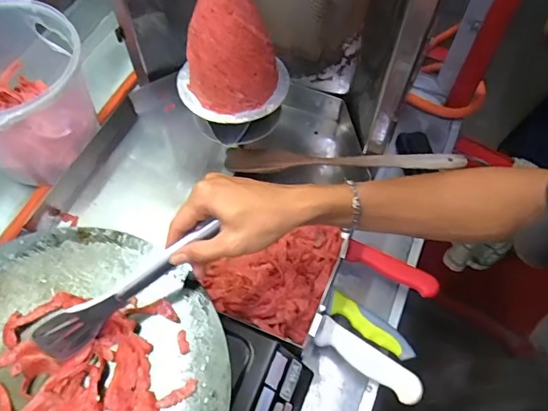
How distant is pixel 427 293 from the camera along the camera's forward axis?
1.920 feet

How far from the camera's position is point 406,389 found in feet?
1.737

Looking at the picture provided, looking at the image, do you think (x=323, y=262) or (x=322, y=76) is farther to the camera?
(x=322, y=76)

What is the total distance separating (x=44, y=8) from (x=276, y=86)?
337mm

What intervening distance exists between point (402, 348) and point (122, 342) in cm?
33.1

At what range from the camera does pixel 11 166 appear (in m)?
0.633

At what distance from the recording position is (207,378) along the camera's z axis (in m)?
0.426

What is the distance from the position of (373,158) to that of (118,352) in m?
0.399

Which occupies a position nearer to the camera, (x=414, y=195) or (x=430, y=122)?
(x=414, y=195)

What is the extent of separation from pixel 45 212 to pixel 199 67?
12.67 inches

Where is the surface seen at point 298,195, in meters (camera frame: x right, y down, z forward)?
(0.022, -0.009, 0.405)

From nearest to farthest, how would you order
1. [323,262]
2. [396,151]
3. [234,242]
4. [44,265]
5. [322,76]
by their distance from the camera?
[234,242], [44,265], [323,262], [322,76], [396,151]

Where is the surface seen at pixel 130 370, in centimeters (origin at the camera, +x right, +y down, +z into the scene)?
(-13.9, 15.9, 43.0)

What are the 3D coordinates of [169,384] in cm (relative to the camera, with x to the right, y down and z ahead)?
(-10.0, 17.1, 42.7)

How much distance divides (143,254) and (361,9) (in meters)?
0.396

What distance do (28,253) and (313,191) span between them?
0.319 metres

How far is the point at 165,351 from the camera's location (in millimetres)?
445

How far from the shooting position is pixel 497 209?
0.426 m

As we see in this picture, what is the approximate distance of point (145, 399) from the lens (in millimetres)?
421

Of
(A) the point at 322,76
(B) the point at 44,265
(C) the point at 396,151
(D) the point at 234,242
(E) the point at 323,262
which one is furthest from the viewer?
(C) the point at 396,151

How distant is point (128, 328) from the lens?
446 mm

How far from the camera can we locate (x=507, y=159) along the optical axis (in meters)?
0.783

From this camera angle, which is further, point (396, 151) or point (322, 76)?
point (396, 151)
